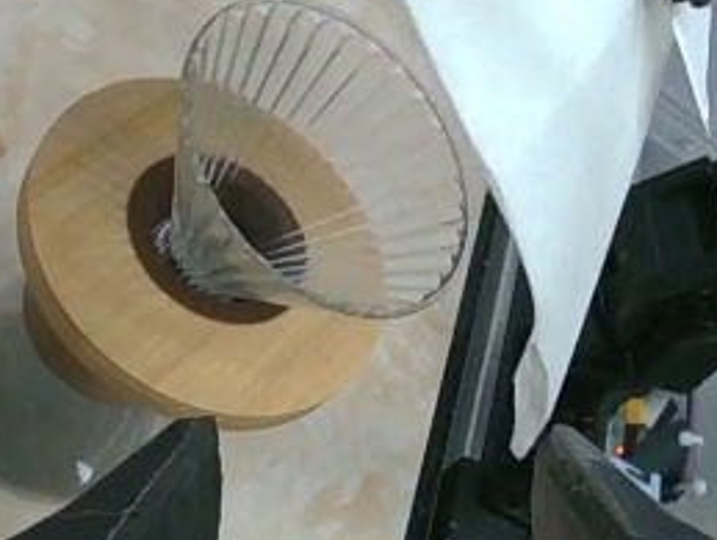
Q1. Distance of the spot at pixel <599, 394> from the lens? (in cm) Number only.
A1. 54.0

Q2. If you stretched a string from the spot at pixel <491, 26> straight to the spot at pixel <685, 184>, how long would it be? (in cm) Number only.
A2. 40.8

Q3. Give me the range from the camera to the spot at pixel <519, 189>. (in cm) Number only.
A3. 11.5

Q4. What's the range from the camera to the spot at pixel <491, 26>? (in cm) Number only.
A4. 11.3

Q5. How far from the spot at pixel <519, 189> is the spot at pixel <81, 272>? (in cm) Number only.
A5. 21.1

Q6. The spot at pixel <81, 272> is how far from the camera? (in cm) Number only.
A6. 30.3

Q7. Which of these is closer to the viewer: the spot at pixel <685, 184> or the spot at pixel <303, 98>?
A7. spot at pixel <303, 98>

